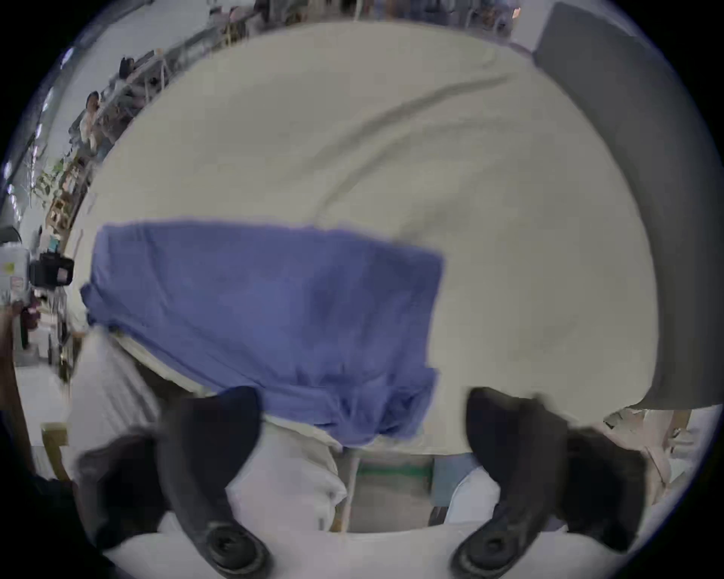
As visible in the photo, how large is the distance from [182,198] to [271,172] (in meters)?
0.170

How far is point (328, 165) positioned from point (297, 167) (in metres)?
0.041

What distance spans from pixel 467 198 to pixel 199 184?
1.225 ft

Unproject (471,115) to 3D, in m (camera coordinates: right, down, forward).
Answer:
(0.165, -0.261, 0.223)

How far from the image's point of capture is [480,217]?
216 mm

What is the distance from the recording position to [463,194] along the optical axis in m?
0.212

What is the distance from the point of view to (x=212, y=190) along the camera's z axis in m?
0.240

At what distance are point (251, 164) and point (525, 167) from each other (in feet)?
1.271

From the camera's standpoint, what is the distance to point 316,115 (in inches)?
9.02

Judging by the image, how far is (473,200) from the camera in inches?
8.39

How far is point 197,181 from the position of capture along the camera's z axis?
0.238m

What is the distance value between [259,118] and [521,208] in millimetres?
407

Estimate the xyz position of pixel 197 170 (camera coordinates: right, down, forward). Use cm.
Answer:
(-25.9, -18.7, 23.7)

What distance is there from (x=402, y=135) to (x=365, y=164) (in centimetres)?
6.5

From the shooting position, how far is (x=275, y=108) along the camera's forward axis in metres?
0.241

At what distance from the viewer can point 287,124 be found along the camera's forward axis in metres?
0.231

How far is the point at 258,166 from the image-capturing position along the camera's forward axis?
23.4 cm

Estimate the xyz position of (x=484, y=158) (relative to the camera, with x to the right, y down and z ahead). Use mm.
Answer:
(155, -167, 210)
